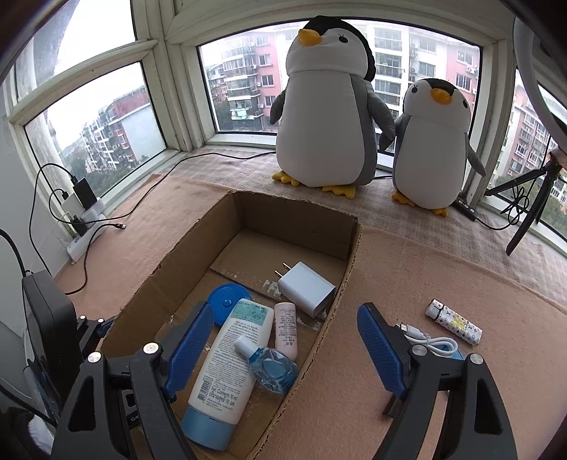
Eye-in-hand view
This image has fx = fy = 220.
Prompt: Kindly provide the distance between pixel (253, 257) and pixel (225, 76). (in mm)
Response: about 490 mm

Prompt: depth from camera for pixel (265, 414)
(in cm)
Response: about 14.6 cm

